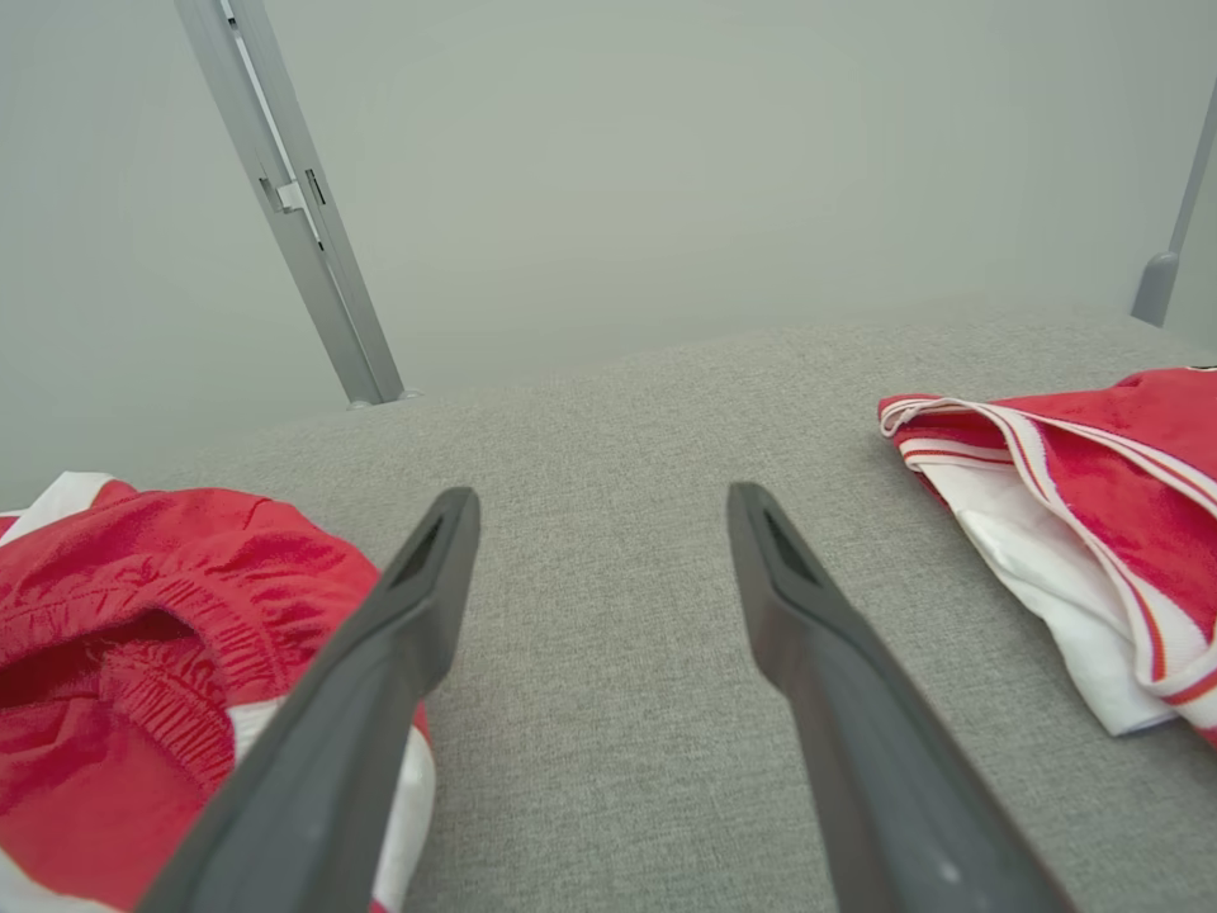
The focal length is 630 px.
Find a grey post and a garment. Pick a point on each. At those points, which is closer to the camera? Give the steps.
Grey post: at (266, 124), depth ~ 61.2 cm
Garment: at (103, 638), depth ~ 22.4 cm
Comparison: 22.4 < 61.2
Closer: garment
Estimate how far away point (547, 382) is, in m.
0.43
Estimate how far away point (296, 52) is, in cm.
57.9
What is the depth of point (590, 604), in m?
0.25
